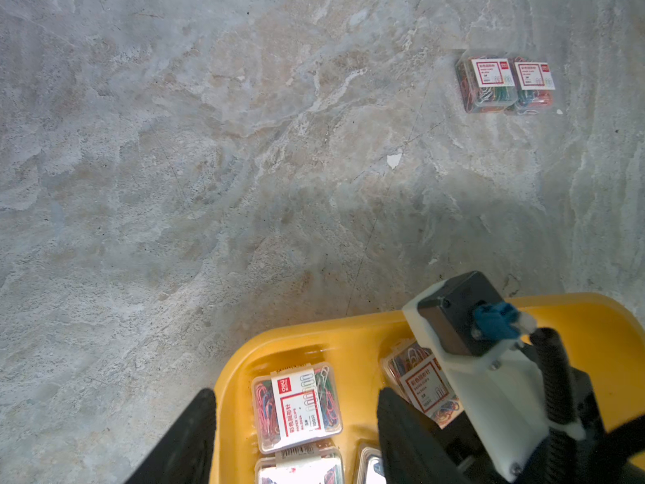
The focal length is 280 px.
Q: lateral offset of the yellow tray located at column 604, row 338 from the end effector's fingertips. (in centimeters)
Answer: 27.2 right
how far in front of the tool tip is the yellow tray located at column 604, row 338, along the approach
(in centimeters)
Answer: 11.9
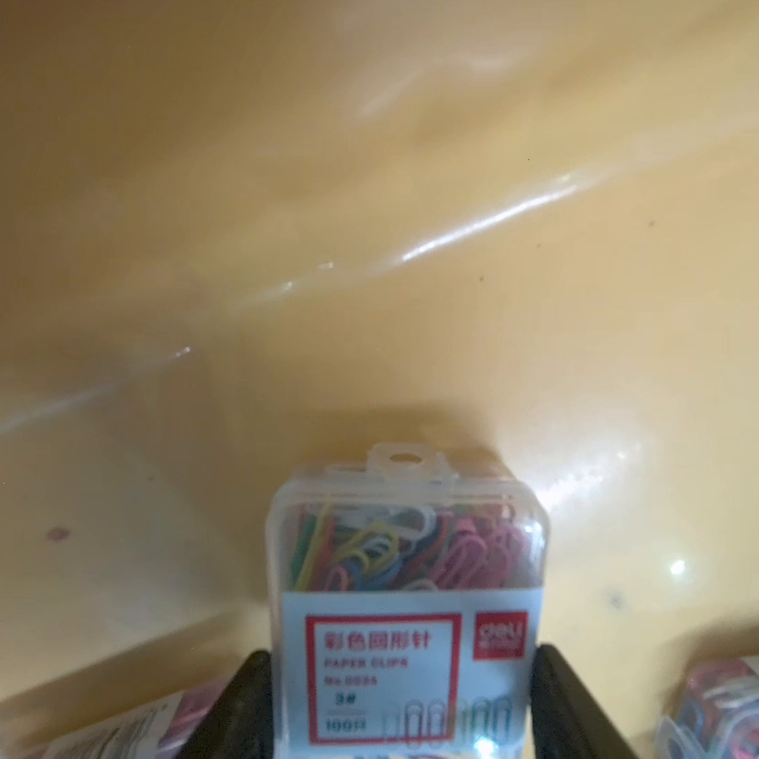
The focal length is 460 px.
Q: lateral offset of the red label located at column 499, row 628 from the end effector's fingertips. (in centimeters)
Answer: 1.7 right
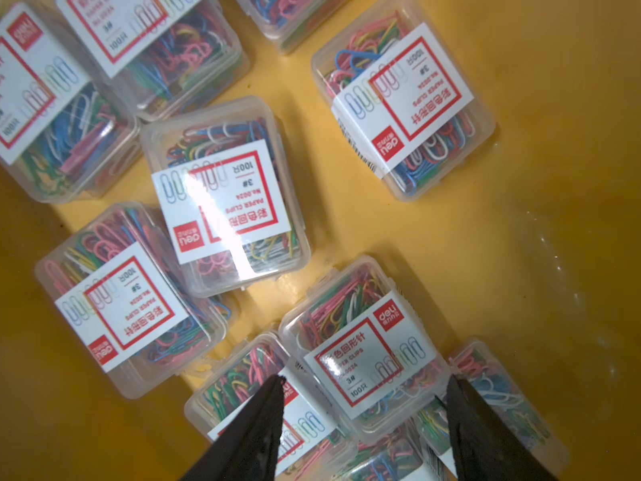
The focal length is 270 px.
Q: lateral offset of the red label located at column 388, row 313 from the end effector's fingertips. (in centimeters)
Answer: 1.1 right
